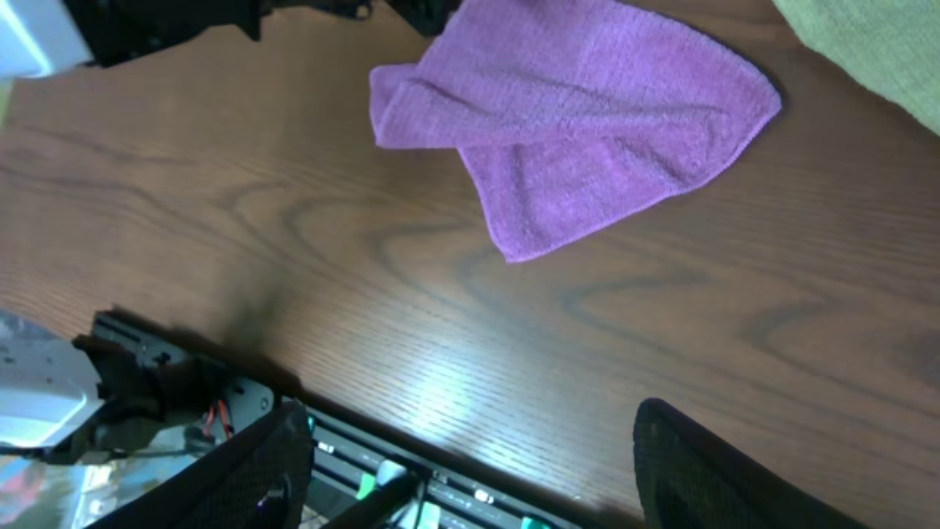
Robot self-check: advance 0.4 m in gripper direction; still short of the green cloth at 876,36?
No
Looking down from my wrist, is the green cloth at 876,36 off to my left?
No
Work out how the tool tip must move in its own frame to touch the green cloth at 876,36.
0.269 m to the right / 0.078 m up / 0.276 m forward
